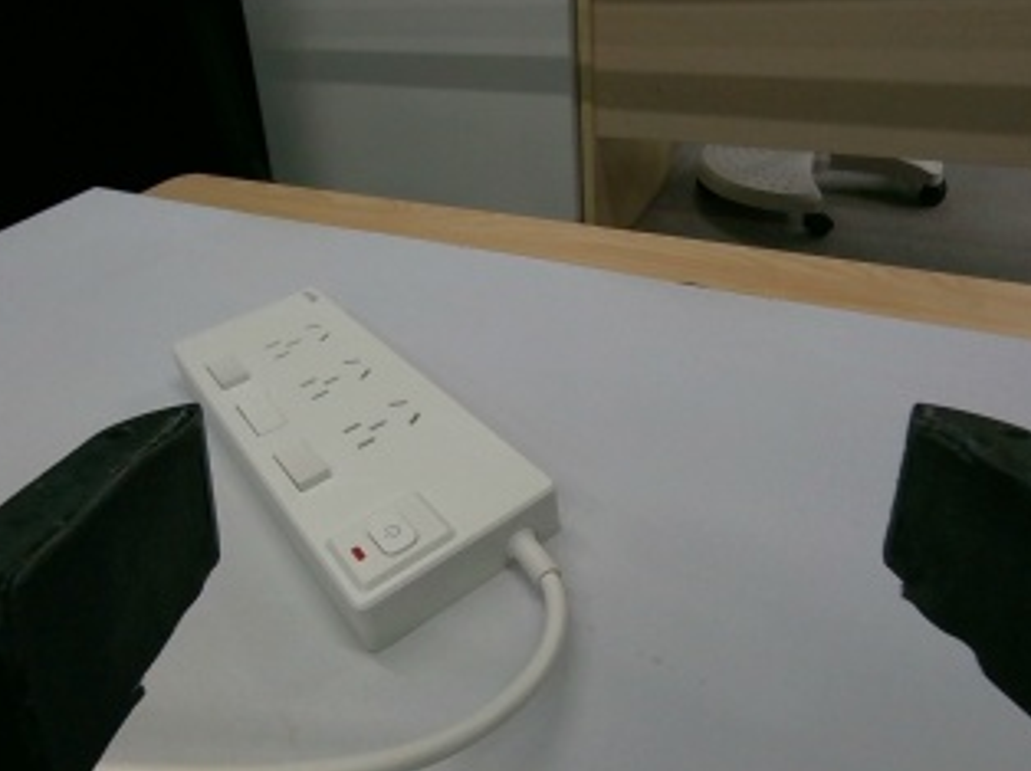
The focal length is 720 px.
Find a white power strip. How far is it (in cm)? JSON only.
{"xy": [405, 493], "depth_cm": 26.6}
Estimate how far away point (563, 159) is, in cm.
158.6
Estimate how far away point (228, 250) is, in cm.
52.1
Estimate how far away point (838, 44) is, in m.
1.24
